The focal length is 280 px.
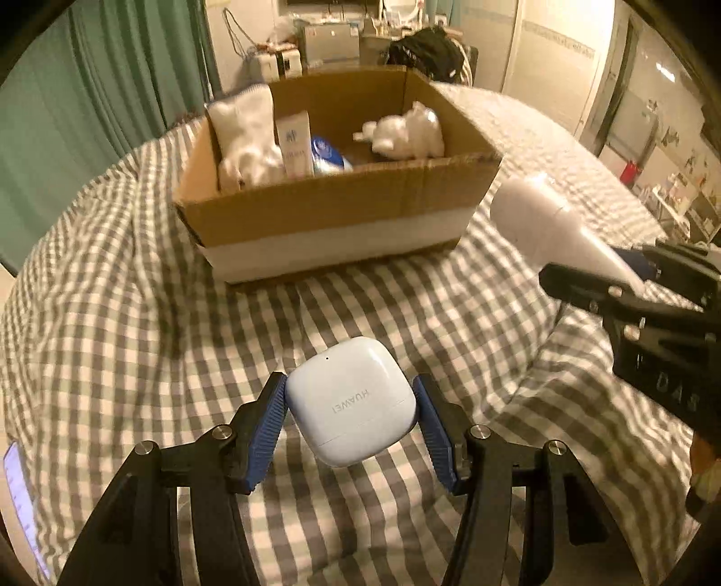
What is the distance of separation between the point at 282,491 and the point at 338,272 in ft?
0.549

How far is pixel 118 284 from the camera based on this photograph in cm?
18.2

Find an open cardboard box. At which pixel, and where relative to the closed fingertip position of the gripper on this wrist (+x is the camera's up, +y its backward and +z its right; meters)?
[342, 216], offset (0.092, -0.044, -0.008)

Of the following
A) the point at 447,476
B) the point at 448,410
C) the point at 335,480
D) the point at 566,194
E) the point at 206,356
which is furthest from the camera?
the point at 566,194

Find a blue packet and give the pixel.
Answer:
[328,155]

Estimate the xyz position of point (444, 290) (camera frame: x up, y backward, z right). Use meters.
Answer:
(0.012, -0.215, 0.072)

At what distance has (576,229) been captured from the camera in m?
0.094

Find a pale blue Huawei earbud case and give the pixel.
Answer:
(352, 400)

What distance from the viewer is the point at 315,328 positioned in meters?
0.200

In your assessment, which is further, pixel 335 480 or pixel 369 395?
pixel 335 480

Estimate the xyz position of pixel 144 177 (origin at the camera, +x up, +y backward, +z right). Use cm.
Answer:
(17.9, -27.6, -29.5)

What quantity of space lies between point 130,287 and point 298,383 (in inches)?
8.18

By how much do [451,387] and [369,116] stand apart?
0.323 meters

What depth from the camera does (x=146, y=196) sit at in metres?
0.257

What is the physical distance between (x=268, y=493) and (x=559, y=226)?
214 millimetres

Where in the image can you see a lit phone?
(17, 496)

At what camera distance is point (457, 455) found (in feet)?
0.227

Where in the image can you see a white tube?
(297, 144)

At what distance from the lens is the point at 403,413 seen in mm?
97

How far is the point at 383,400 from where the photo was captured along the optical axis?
0.098m

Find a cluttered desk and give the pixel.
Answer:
(372, 31)

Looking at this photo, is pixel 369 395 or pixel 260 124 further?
pixel 260 124

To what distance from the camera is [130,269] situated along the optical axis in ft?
0.668
